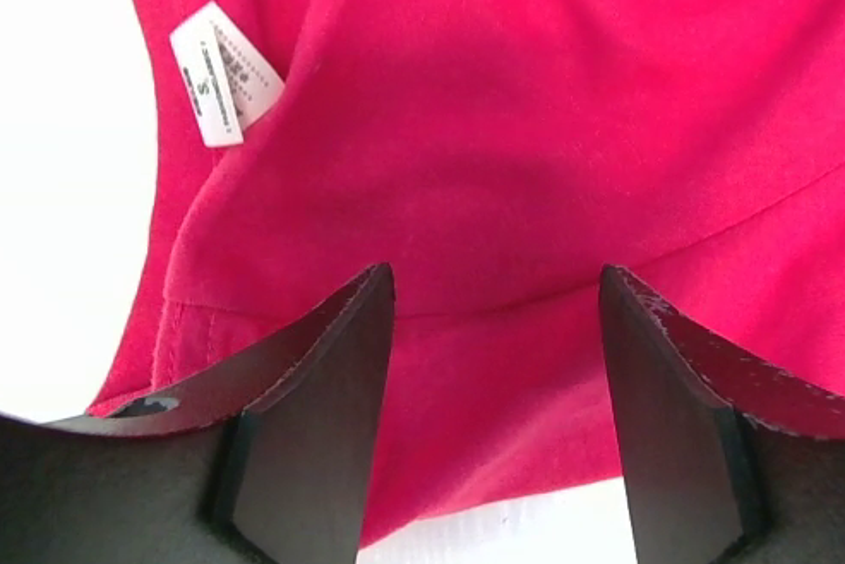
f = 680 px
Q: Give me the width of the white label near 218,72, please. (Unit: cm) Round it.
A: ~2 centimetres.
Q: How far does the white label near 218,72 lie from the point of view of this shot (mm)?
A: ~154 millimetres.
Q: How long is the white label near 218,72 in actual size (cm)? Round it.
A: ~3 centimetres.
